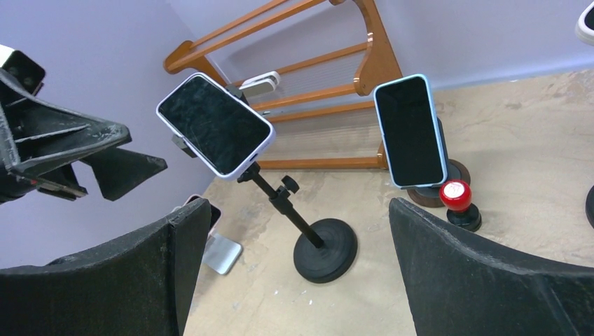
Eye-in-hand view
Sweeping your eyes left to right across the picture, which one do you see second, the red knob or the phone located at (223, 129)?
=> The red knob.
With a dark bar growing down from the image's top, would the red knob stay uncovered longer than the phone?
=> Yes.
Someone behind the camera is looking at the red knob. Which way should they turn their head to see the phone, right or left?
=> Left.
Which is nearer to bumping into the top border of the picture: the red knob or the phone?
=> The phone.
